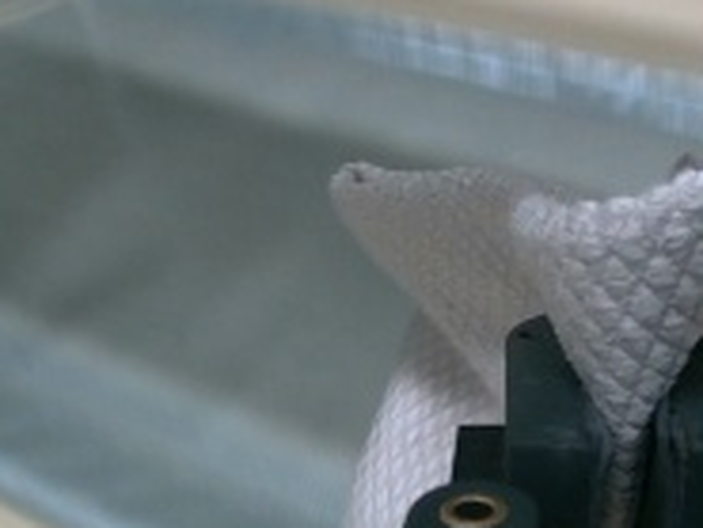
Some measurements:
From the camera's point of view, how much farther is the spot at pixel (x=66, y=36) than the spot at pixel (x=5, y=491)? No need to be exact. Around 9 inches deeper.
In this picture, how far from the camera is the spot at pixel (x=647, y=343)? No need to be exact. Close to 3 inches.
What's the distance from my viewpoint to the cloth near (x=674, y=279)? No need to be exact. It's about 3 inches away.
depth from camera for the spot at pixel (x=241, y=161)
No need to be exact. Approximately 13 inches.
